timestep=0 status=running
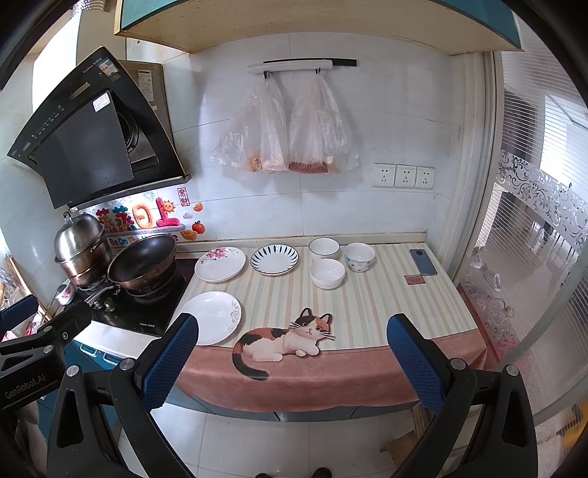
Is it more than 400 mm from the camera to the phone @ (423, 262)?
Yep.
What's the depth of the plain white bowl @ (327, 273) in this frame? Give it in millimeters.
775
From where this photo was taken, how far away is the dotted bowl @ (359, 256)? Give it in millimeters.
833
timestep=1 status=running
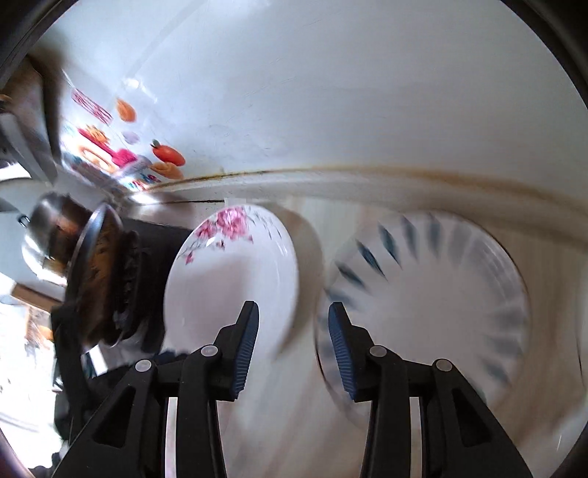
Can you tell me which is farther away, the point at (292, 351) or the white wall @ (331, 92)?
point at (292, 351)
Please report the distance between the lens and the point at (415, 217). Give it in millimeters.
192
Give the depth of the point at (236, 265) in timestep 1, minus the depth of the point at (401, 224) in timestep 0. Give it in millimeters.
-621
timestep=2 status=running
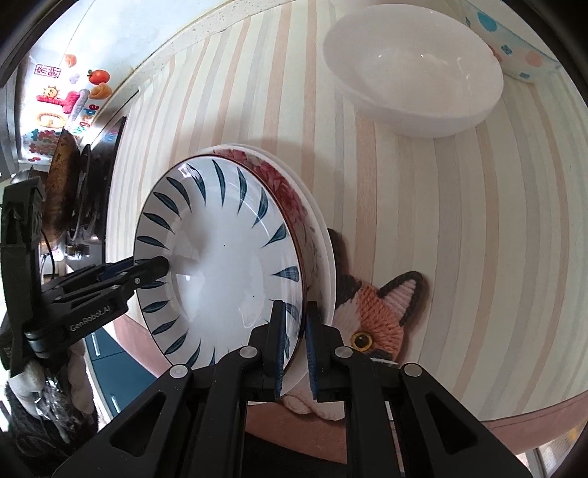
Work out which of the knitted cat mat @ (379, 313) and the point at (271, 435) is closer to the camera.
knitted cat mat @ (379, 313)
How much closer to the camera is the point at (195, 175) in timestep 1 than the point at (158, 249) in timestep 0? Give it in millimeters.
495
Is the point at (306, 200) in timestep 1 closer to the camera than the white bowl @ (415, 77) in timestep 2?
Nope.
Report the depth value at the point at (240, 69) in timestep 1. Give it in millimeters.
122
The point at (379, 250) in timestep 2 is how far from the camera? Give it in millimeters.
148
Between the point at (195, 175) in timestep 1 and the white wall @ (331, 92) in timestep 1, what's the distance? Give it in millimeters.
261
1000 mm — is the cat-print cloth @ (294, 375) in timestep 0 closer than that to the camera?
Yep.
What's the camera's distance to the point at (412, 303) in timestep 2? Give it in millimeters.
138
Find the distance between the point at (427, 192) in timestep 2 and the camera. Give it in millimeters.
132
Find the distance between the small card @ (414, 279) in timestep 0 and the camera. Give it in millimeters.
744
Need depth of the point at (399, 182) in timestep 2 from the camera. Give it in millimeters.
140
